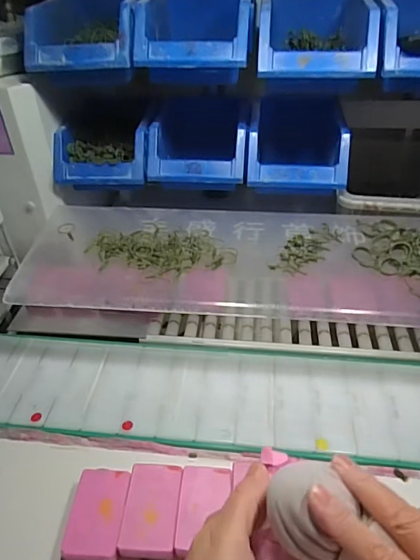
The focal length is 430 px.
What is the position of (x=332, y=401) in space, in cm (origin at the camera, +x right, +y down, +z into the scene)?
(12.6, 12.6, 44.4)

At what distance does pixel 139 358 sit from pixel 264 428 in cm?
16.2

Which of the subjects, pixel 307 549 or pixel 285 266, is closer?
pixel 307 549

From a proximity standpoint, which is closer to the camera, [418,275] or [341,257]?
[418,275]

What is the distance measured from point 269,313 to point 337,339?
9.0 centimetres

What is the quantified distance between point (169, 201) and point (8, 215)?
29.3cm

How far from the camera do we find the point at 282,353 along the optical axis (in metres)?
0.499

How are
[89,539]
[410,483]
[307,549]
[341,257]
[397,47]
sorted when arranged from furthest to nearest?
[341,257] > [397,47] > [410,483] > [89,539] > [307,549]

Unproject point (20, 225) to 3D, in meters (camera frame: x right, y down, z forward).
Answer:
(-0.263, -0.075, 0.598)

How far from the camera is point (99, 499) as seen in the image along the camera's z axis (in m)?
0.359

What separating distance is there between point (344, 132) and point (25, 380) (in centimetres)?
46.8

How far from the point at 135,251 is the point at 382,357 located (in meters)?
0.304

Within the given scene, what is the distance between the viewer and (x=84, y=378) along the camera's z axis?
0.473 metres

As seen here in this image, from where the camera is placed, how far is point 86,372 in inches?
18.88

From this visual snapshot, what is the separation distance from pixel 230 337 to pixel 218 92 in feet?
1.291

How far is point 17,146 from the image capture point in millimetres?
541

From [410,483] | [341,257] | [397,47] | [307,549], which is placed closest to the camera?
[307,549]

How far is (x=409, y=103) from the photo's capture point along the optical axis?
64.5 cm

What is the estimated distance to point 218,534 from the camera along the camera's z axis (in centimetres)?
25.0

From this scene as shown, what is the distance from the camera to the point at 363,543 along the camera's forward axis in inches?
8.55

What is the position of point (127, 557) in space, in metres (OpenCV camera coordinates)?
(-0.065, 0.218, 0.337)

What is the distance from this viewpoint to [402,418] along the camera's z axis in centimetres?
42.7

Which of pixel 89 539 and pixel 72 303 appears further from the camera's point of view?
pixel 72 303
